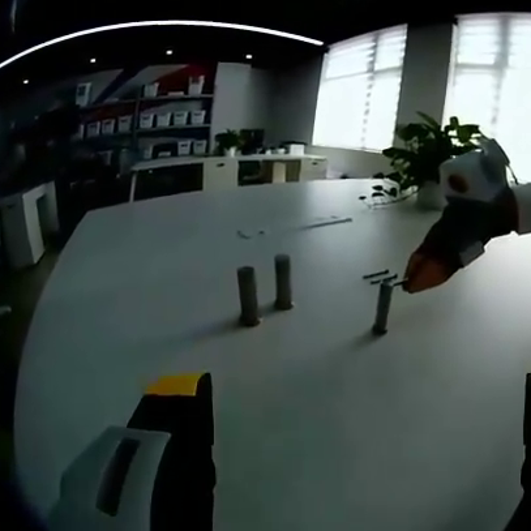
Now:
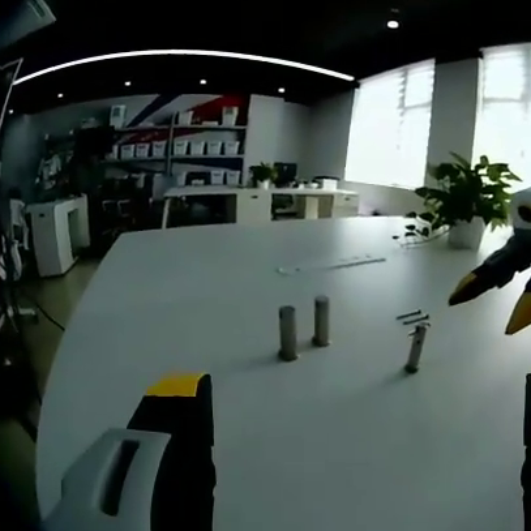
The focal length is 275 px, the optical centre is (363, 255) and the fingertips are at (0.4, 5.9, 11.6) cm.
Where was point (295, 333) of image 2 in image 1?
[256, 297]
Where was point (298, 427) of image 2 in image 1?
[261, 396]
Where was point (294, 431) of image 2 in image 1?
[257, 401]
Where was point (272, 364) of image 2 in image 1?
[233, 330]
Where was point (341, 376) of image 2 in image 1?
[306, 339]
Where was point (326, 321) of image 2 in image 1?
[288, 283]
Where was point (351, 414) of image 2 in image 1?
[317, 380]
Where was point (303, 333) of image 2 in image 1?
[264, 296]
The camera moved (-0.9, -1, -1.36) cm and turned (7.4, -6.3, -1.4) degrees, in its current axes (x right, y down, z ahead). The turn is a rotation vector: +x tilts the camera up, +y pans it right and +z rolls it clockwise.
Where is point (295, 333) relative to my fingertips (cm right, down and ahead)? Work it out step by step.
Match in image 1: (256, 297)
Lens distortion: small
Without the rotation = (256, 297) rotated by (-7.4, 6.3, 1.4) degrees = (286, 330)
Disparity in x = 286 - 295 = -9 px, too small to triangulate
Depth: about 30.3 cm
Right of the camera: about -7.9 cm
Down from the camera: about 9.1 cm
From the fingertips = (right, down, depth) - fingertips = (-7.9, 9.1, 30.3) - (0.4, 5.9, 11.6) = (-8.3, 3.2, 18.7) cm
If I closed now, would that point be between the fingertips? no
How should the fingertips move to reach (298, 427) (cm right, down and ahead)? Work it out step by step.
Match in image 1: (261, 396)
Lens distortion: too large to triangulate
Depth: about 20.9 cm
Right of the camera: about -5.9 cm
Down from the camera: about 15.6 cm
From the fingertips = (right, down, depth) - fingertips = (-5.9, 15.6, 20.9) - (0.4, 5.9, 11.6) = (-6.3, 9.7, 9.3) cm
If I closed now, would that point be between the fingertips? no
